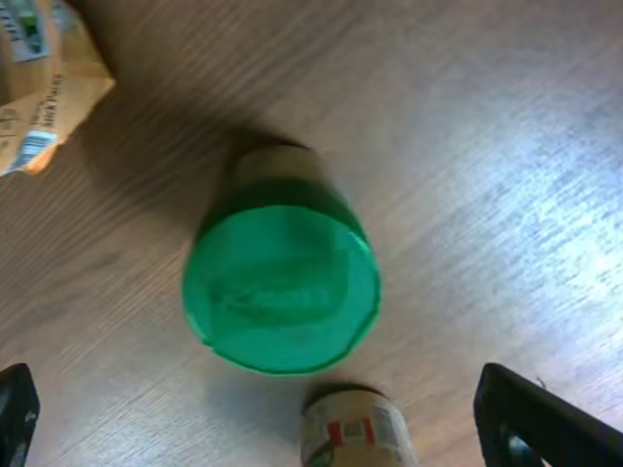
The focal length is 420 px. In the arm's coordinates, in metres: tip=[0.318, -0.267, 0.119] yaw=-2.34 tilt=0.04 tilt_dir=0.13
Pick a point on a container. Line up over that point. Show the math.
Container: at (280, 271)
Going straight down, the gripper lands at: (266, 286)
Gap right in the image ≈ 0.004 m
Gap up in the image ≈ 0.006 m
Image right, in the arm's axes = (cos(yaw), sin(yaw)) = (cos(-2.34), sin(-2.34)) = (-0.696, -0.718)
Image up, in the arm's axes = (-sin(yaw), cos(yaw)) = (0.718, -0.696)
Move = gap right × image right + gap up × image up = 0.004 × (-0.696, -0.718) + 0.006 × (0.718, -0.696) = (0.002, -0.007) m
Goal = tip + move = (0.318, -0.267) + (0.002, -0.007) = (0.320, -0.274) m
Length of the move = √(0.002² + (-0.007)²) = 0.007 m
Lined up to begin with (within 0.02 m)? 0.007 < 0.02, so yes
